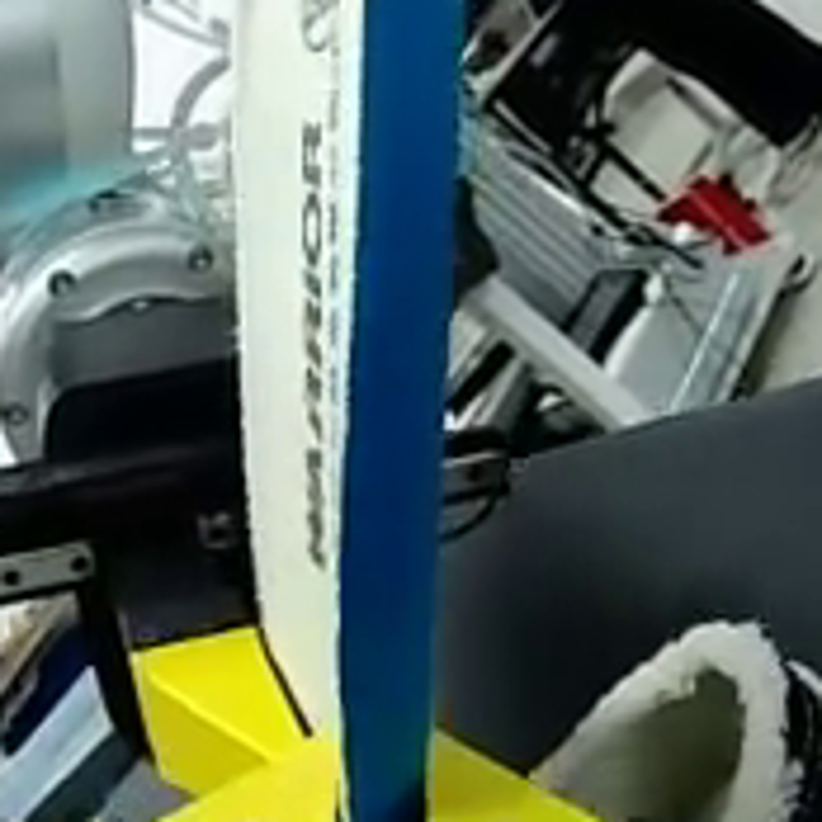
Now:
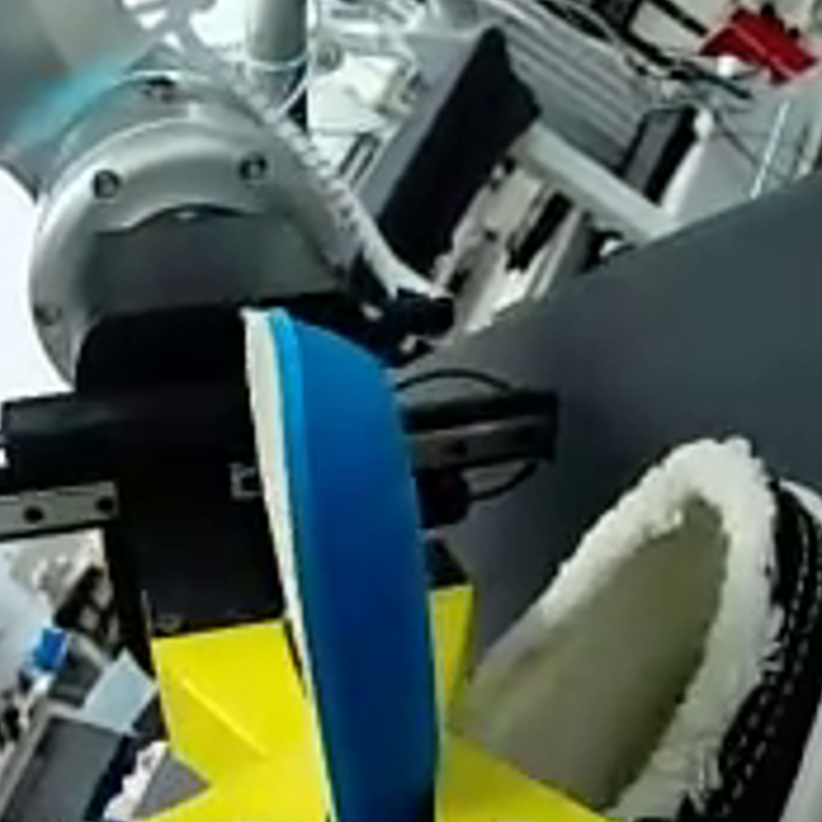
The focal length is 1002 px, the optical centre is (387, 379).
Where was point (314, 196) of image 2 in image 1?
moved
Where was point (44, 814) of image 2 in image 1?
out of view
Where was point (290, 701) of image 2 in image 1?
moved
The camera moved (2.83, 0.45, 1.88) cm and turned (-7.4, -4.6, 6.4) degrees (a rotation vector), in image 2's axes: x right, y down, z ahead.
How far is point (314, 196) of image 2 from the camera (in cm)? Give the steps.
Same point in image 1: it moved, so can't triangulate
Depth ≈ 29.2 cm
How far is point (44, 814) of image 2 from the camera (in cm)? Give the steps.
Same point in image 1: out of view, so can't triangulate
Depth ≈ 383.8 cm
